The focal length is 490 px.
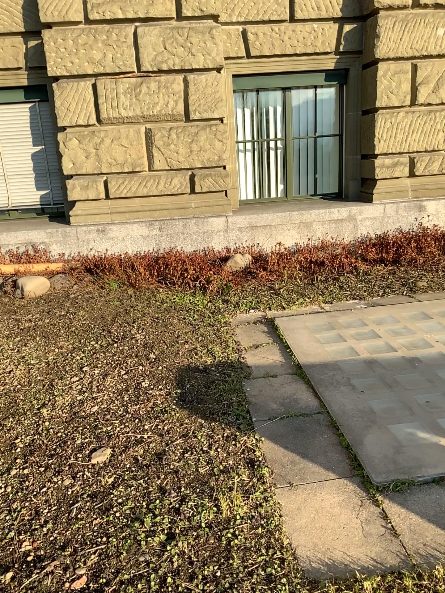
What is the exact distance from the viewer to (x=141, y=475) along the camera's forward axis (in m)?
2.14

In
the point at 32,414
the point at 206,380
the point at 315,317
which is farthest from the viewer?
the point at 315,317

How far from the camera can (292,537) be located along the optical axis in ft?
5.94

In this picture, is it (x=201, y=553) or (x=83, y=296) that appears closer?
(x=201, y=553)

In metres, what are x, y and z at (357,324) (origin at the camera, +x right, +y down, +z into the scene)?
(1.02, 0.26, 3.69)

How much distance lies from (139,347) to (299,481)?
1758mm

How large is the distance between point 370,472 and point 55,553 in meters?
1.27

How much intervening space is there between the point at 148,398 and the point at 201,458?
68cm

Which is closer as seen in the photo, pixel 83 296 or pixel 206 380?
pixel 206 380

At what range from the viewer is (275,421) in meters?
2.54

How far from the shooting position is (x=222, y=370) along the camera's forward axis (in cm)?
316

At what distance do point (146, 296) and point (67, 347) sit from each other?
48.1 inches

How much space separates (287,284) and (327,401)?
7.41 ft

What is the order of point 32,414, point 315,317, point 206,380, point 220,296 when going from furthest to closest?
point 220,296 → point 315,317 → point 206,380 → point 32,414

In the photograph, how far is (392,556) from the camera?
1.69 metres

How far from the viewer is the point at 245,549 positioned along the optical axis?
5.71ft

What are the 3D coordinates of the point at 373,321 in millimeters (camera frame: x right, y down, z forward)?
(1143, 241, 3709)

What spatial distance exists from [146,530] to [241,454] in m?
0.61

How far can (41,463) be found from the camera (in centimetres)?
225

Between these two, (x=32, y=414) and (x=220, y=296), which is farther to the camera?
(x=220, y=296)

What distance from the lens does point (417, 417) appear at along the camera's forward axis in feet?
8.02

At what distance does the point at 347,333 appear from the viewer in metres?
3.53

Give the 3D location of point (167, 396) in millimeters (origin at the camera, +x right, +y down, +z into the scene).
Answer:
(-315, 613, 2838)
